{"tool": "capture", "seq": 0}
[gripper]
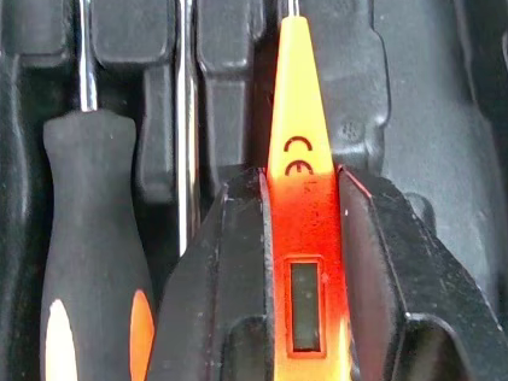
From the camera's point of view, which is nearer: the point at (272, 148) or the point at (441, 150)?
The point at (272, 148).
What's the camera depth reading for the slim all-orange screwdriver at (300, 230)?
0.095 m.
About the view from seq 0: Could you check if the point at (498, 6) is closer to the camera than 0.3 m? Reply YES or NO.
YES.
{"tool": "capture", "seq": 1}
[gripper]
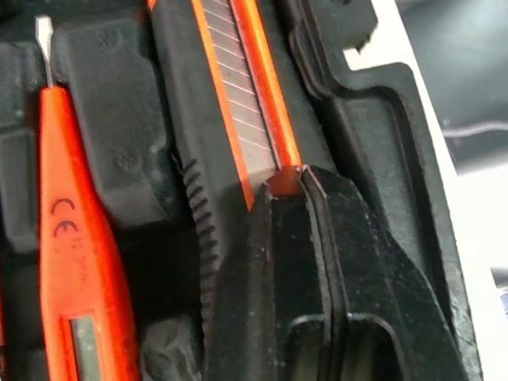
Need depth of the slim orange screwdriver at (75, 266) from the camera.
0.098 m.
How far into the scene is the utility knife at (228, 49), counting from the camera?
0.105 m.
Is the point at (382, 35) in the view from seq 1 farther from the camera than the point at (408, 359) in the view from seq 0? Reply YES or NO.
YES.
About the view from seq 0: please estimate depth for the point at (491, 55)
0.116 m.
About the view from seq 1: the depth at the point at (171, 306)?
0.110 m.
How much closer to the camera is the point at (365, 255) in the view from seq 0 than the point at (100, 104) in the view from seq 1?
0.026 m.
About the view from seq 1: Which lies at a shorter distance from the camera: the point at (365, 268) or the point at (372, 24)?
The point at (365, 268).
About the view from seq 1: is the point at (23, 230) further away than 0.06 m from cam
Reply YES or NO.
YES.
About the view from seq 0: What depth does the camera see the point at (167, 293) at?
0.065 m.
